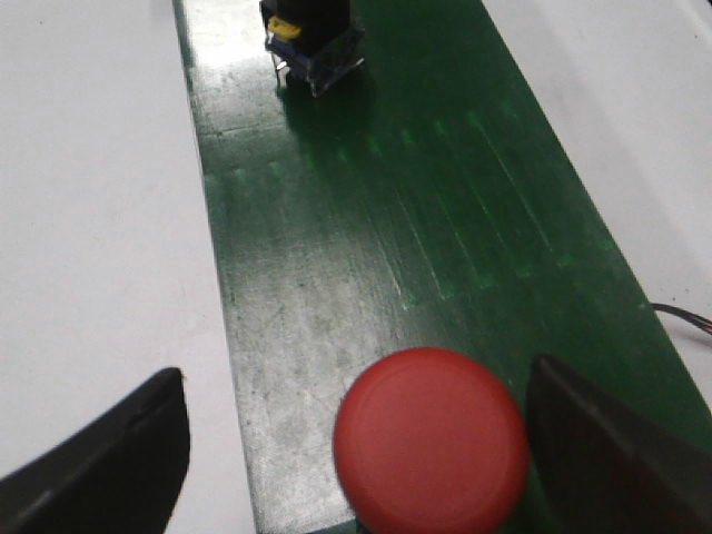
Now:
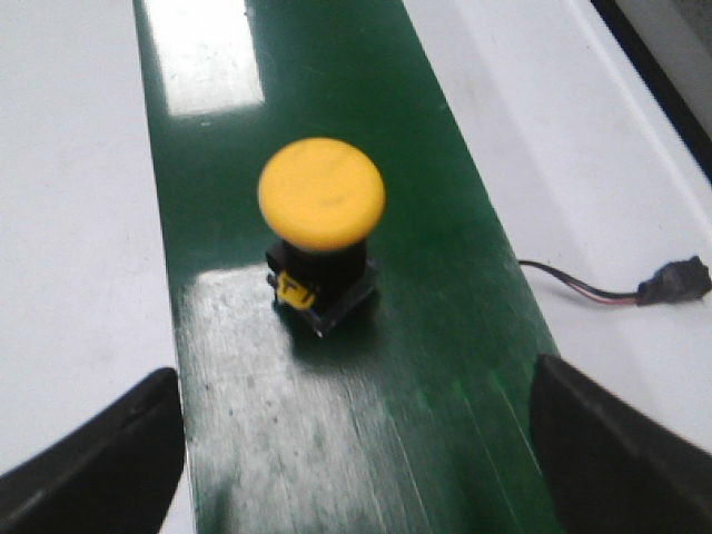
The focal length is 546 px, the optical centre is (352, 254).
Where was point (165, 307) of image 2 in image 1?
[227, 372]
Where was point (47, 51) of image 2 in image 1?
[91, 88]
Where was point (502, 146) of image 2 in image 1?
[602, 160]
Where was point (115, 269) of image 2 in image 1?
[171, 329]
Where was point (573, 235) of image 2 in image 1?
[701, 265]
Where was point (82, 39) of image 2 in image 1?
[127, 72]
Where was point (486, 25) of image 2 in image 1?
[570, 18]
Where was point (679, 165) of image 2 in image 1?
out of view
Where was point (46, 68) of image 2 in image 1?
[91, 107]
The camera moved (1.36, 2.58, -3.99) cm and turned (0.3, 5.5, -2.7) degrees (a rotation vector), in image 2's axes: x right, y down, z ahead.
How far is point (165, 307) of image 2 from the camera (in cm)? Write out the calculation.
Match in image 1: (227, 372)
Lens distortion: small
Corrected for the turn = (227, 372) rotated by (-0.3, -5.5, 2.7) degrees = (165, 371)
Disparity in y = 371 − 307 = 64 px
Pixels from centre = 371 − 254 = 117 px
Depth = (focal length × move down − pixels from centre × move ahead) / disparity = (546 × 2.58 − 117 × (-3.99)) / 64 = (1408.68 − (-466.83)) / 64 = 1875.51 / 64 = 29.3 cm
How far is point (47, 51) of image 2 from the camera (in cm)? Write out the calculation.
Match in image 1: (91, 88)
Lens distortion: small
Corrected for the turn = (91, 88) rotated by (-0.3, -5.5, 2.7) degrees = (33, 69)
Disparity in y = 69 − 51 = 18 px
Pixels from centre = 69 − 254 = -185 px
Depth = (focal length × move down − pixels from centre × move ahead) / disparity = (546 × 2.58 − (-185) × (-3.99)) / 18 = (1408.68 − 738.15) / 18 = 670.53 / 18 = 37.3 cm
